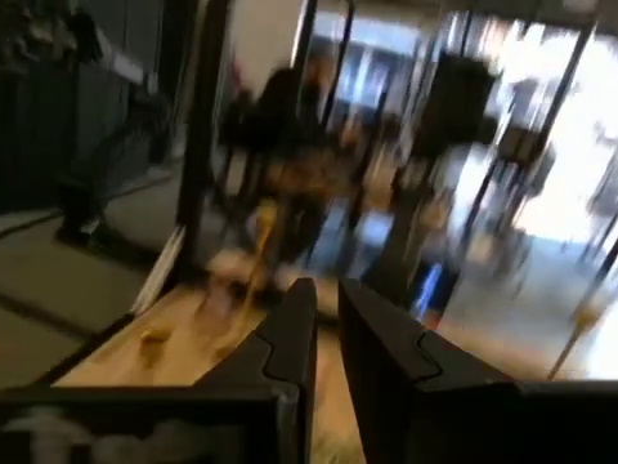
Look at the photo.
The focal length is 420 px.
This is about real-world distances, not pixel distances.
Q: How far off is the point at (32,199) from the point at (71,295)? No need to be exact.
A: 0.9 meters
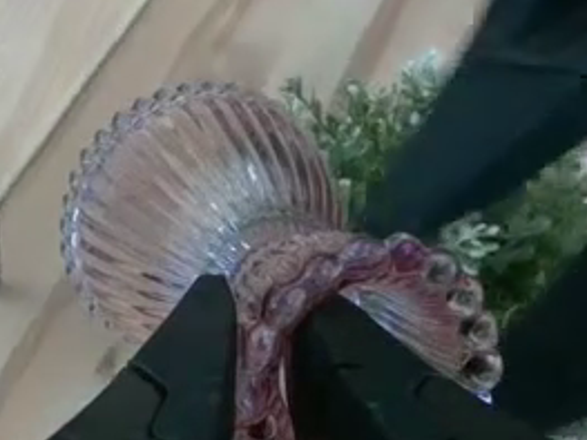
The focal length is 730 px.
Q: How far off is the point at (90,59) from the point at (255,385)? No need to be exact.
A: 0.2 meters
